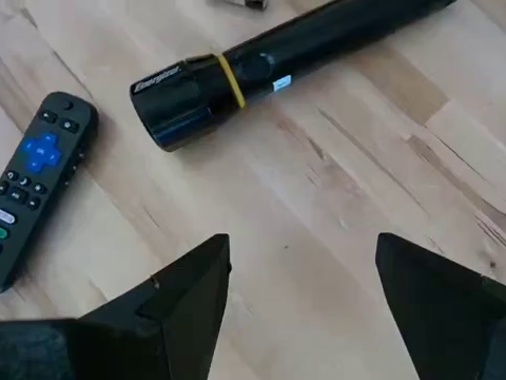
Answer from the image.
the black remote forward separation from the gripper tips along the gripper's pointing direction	119 millimeters
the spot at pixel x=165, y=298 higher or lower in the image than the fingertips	Lower
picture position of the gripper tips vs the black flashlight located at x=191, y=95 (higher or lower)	Lower
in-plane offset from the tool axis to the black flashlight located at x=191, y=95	Left by 60 millimeters; up by 38 millimeters
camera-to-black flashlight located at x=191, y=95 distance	202 millimeters
